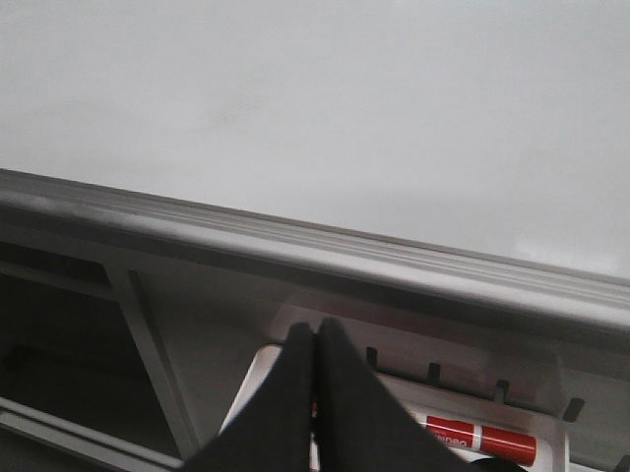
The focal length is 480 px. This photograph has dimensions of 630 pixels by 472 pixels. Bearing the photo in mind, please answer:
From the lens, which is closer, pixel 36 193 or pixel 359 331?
pixel 36 193

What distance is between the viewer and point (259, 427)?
7.1 centimetres

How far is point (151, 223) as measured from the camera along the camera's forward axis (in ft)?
0.738

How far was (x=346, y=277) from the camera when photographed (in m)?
0.200

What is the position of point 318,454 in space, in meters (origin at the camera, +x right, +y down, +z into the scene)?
(0.000, 0.049, 0.103)

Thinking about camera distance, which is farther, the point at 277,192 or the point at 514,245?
the point at 277,192

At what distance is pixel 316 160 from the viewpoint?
0.678 feet

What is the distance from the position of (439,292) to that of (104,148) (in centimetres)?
17.3

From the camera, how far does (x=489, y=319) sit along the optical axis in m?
0.183

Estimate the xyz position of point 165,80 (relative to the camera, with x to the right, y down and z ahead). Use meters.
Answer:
(-0.078, -0.074, 0.245)

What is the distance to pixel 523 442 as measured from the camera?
27.1 centimetres

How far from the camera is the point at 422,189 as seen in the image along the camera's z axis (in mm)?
192

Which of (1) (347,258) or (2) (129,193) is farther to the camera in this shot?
(2) (129,193)

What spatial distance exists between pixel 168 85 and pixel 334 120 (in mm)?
90

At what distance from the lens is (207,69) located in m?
0.246

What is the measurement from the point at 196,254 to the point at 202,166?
4.3cm

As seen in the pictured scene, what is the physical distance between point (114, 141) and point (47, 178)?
41mm

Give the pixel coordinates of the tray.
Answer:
[258, 379]
